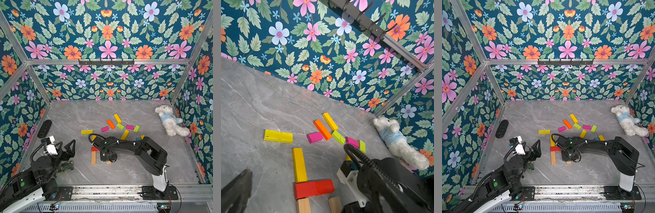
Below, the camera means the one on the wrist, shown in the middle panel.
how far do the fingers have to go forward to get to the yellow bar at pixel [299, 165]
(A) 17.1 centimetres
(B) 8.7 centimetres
A
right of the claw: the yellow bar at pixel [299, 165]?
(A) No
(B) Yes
A
